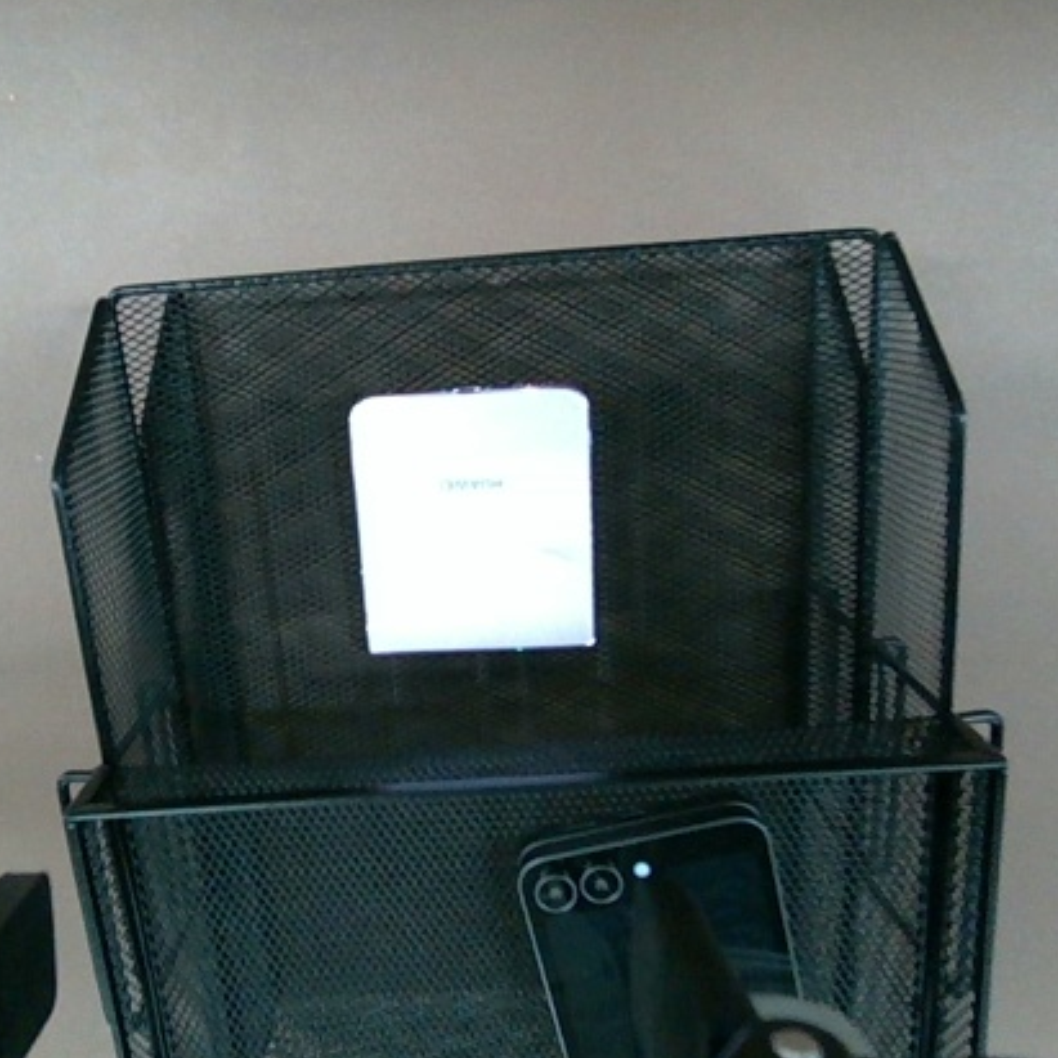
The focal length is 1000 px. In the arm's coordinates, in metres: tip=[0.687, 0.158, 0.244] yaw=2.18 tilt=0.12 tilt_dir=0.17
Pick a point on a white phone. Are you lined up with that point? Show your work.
White phone: pixel (472, 521)
Going straight down, the gripper lands at: (405, 616)
Error right in the picture ≈ 0.022 m
Error up in the picture ≈ 0.031 m
Picture right, in the arm's axes = (cos(yaw), sin(yaw)) = (cos(2.18), sin(2.18)) = (-0.572, 0.820)
Picture up, in the arm's axes = (-sin(yaw), cos(yaw)) = (-0.820, -0.572)
Move = error right · picture right + error up · picture up = 0.022 · (-0.572, 0.820) + 0.031 · (-0.820, -0.572) = (-0.038, 0.000) m
Goal = tip + move = (0.687, 0.158) + (-0.038, 0.000) = (0.649, 0.158) m
Distance to move = √((-0.038)² + 0.000²) = 0.038 m
Lined up (within 0.02 m)? 0.038 ≥ 0.02, so no
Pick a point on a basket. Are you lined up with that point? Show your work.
Basket: pixel (194, 693)
Going straight down, the gripper lands at: (405, 616)
Error right in the picture ≈ -0.081 m
Error up in the picture ≈ -0.043 m
Picture right, in the arm's axes = (cos(yaw), sin(yaw)) = (cos(2.18), sin(2.18)) = (-0.572, 0.820)
Picture up, in the arm's axes = (-sin(yaw), cos(yaw)) = (-0.820, -0.572)
Move = error right · picture right + error up · picture up = -0.081 · (-0.572, 0.820) + (-0.043) · (-0.820, -0.572) = (0.082, -0.042) m
Goal = tip + move = (0.687, 0.158) + (0.082, -0.042) = (0.769, 0.116) m
Distance to move = √(0.082² + (-0.042)²) = 0.092 m
Lined up (within 0.02 m)? 0.092 ≥ 0.02, so no
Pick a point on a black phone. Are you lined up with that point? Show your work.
Black phone: pixel (590, 951)
Going straight down, the gripper lands at: (405, 616)
Error right in the picture ≈ 0.055 m
Error up in the picture ≈ -0.085 m
Picture right, in the arm's axes = (cos(yaw), sin(yaw)) = (cos(2.18), sin(2.18)) = (-0.572, 0.820)
Picture up, in the arm's axes = (-sin(yaw), cos(yaw)) = (-0.820, -0.572)
Move = error right · picture right + error up · picture up = 0.055 · (-0.572, 0.820) + (-0.085) · (-0.820, -0.572) = (0.038, 0.094) m
Goal = tip + move = (0.687, 0.158) + (0.038, 0.094) = (0.725, 0.252) m
Distance to move = √(0.038² + 0.094²) = 0.101 m
Lined up (within 0.02 m)? 0.101 ≥ 0.02, so no
